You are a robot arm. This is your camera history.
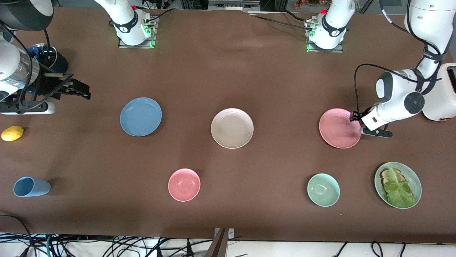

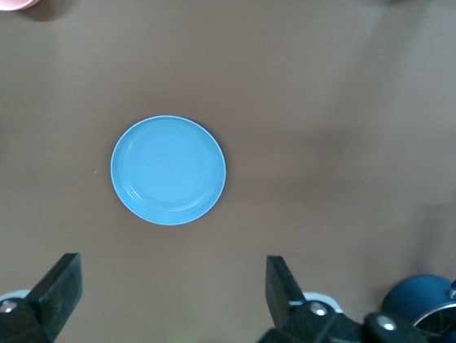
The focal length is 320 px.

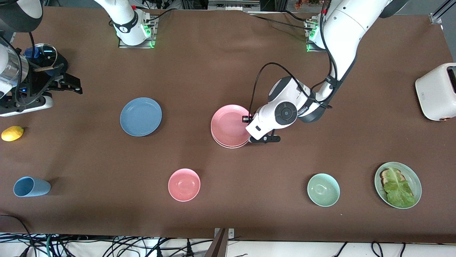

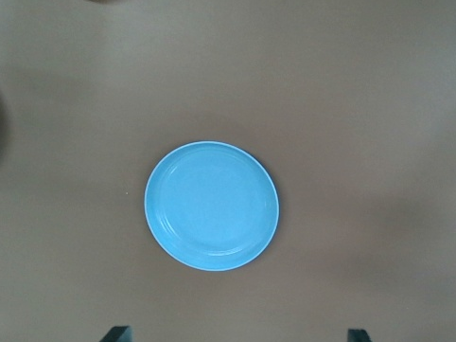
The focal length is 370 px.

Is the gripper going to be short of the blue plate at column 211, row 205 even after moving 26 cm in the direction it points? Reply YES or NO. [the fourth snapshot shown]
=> YES.
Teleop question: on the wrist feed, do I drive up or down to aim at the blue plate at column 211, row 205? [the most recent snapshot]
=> Up.
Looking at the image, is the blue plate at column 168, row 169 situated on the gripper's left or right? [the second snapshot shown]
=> Left.
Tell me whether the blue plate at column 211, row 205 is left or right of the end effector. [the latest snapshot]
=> Left.
